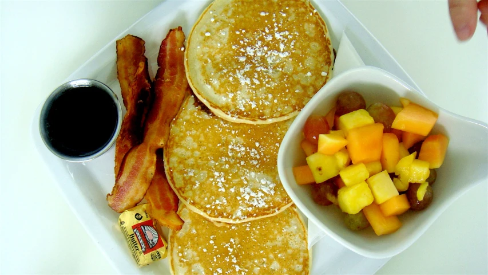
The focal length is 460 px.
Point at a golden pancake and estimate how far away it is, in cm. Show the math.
Location: (225, 166)
Opposite edges: (171, 130), (288, 206)
Apparent size = sqrt((288 - 171)^2 + (206 - 130)^2) = 140 px
Actual size ≈ 12.0 cm
Depth = focal length * actual size / apparent size = 460 * 12.0 / 140 = 39.4 cm
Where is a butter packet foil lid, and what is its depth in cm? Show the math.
Location: (142, 235)
Opposite edges: (129, 209), (154, 261)
Apparent size = sqrt((154 - 129)^2 + (261 - 209)^2) = 58 px
Actual size ≈ 5.2 cm
Depth = focal length * actual size / apparent size = 460 * 5.2 / 58 = 41.2 cm
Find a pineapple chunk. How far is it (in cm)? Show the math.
Location: (354, 197)
Opposite edges: (338, 204), (371, 191)
Apparent size = sqrt((371 - 338)^2 + (204 - 191)^2) = 35 px
Actual size ≈ 2.3 cm
Depth = focal length * actual size / apparent size = 460 * 2.3 / 35 = 30.2 cm
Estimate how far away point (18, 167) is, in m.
0.431
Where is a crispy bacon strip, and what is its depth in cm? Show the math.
Location: (155, 126)
Opposite edges: (122, 211), (181, 27)
Apparent size = sqrt((181 - 122)^2 + (211 - 27)^2) = 193 px
Actual size ≈ 16.9 cm
Depth = focal length * actual size / apparent size = 460 * 16.9 / 193 = 40.3 cm
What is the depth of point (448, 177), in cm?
32.7
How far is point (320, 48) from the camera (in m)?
0.396
